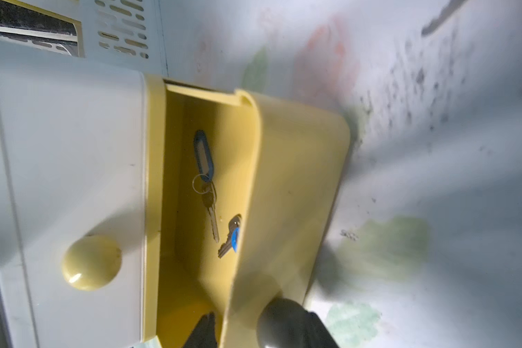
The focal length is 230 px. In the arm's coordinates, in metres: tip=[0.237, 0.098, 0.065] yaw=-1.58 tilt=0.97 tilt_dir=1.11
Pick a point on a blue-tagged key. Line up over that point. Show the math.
Blue-tagged key: pixel (204, 162)
Where the gripper would land: (298, 301)
Error right in the image: about -0.138 m
Error up in the image: about 0.063 m
Image right, in the arm's axes = (cos(yaw), sin(yaw)) = (cos(-1.58), sin(-1.58)) = (-0.009, -1.000)
Image up, in the arm's axes = (-sin(yaw), cos(yaw)) = (1.000, -0.009)
Move = error right * image right + error up * image up = -0.138 * (-0.009, -1.000) + 0.063 * (1.000, -0.009) = (0.064, 0.137) m
Target = tip + move = (0.237, 0.098) + (0.064, 0.137) = (0.301, 0.235) m
Distance to move = sqrt(0.064^2 + 0.137^2) = 0.151 m
Lined up before moving (within 0.02 m)? 0.151 >= 0.02, so no
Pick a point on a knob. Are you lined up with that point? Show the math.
Knob: pixel (280, 334)
Where the gripper would land: (298, 301)
Error right in the image: about 0.000 m
Error up in the image: about -0.010 m
Image right, in the arm's axes = (cos(yaw), sin(yaw)) = (cos(-1.58), sin(-1.58)) = (-0.009, -1.000)
Image up, in the arm's axes = (-sin(yaw), cos(yaw)) = (1.000, -0.009)
Move = error right * image right + error up * image up = 0.000 * (-0.009, -1.000) + (-0.010) * (1.000, -0.009) = (-0.010, 0.000) m
Target = tip + move = (0.237, 0.098) + (-0.010, 0.000) = (0.227, 0.098) m
Distance to move = sqrt((-0.010)^2 + 0.000^2) = 0.010 m
Lined up (within 0.02 m)? 0.010 < 0.02, so yes
